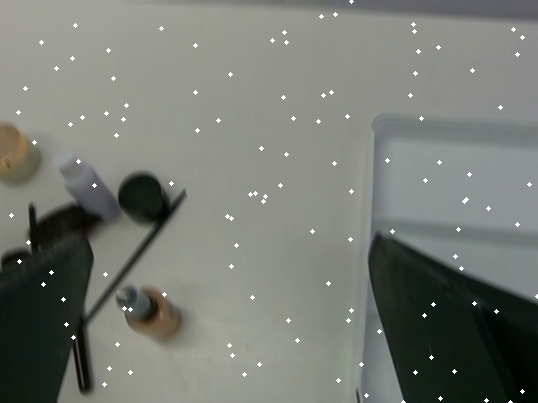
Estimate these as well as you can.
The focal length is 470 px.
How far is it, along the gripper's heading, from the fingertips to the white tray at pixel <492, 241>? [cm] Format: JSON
{"estimate_cm": 14.8}
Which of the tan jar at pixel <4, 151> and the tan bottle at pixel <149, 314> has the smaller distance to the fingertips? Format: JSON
{"estimate": "tan bottle"}
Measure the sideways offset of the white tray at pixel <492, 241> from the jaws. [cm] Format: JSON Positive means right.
{"right_cm": 23.4}
